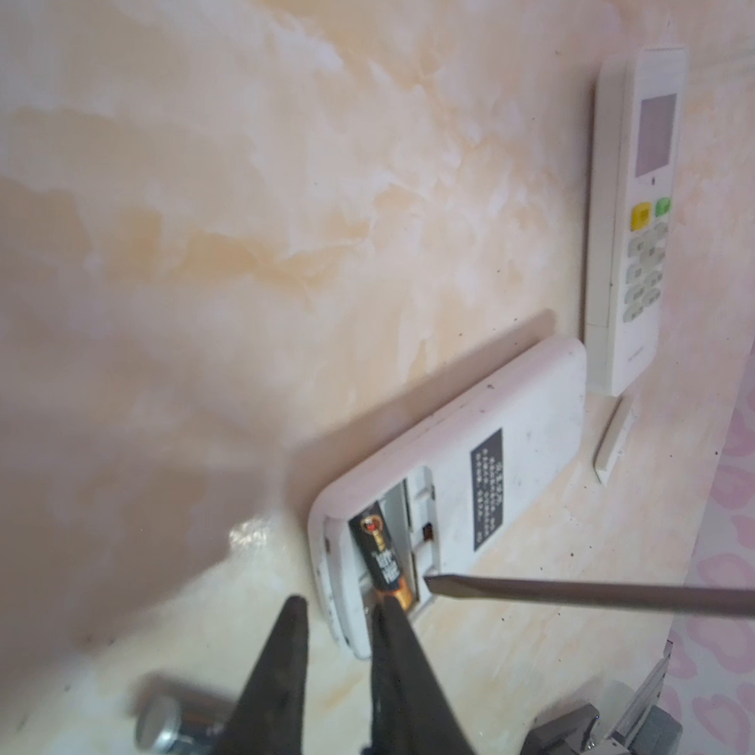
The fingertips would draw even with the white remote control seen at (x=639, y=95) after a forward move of 12cm.
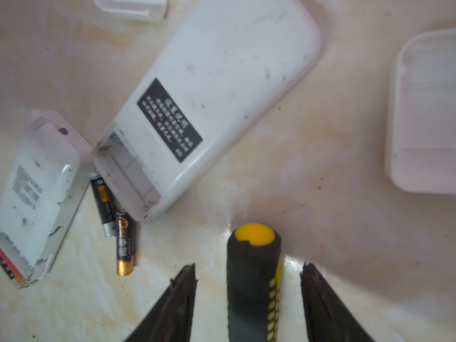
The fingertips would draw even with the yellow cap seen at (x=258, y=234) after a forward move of 1cm.
